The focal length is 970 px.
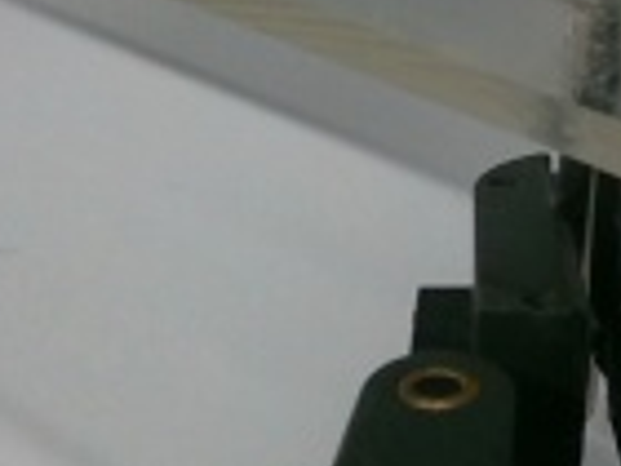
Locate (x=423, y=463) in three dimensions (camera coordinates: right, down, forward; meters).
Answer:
(0.007, 0.015, 0.062)

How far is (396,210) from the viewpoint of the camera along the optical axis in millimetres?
154

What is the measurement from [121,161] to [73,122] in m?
0.02

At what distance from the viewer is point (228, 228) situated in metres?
0.17

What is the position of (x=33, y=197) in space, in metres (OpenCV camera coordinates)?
(-0.048, -0.007, 0.185)

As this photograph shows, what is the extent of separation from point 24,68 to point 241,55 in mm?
48

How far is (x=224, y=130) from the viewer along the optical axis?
17.8 centimetres

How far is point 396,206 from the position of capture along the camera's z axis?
0.509 feet

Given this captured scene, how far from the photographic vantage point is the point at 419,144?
0.525ft

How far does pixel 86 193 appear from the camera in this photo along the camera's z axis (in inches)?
7.13

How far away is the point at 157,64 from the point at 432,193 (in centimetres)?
6.8

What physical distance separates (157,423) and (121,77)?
0.07 m

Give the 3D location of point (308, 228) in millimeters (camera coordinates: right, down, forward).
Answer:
(0, -1, 159)

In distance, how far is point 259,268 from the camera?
15.8 cm

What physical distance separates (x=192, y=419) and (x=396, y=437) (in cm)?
8.7

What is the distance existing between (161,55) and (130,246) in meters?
0.04

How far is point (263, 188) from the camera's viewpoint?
16.7 centimetres

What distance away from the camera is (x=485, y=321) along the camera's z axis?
74 millimetres
